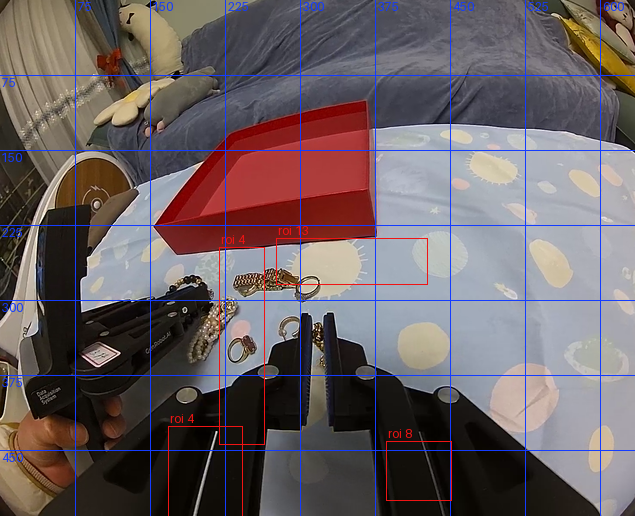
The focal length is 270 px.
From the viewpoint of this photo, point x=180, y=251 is 11 inches away.
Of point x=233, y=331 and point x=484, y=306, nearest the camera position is point x=484, y=306.
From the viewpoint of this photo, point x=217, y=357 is 7 inches away.
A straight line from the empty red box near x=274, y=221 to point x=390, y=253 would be 4 inches long.
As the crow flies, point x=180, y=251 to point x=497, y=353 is 13 inches.
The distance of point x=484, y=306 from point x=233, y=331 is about 8 inches.
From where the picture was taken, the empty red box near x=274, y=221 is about 9 inches away.
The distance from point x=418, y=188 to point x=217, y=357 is 10 inches.
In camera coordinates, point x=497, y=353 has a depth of 5 inches.
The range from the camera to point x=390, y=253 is 8 inches.
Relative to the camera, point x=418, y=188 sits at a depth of 10 inches.
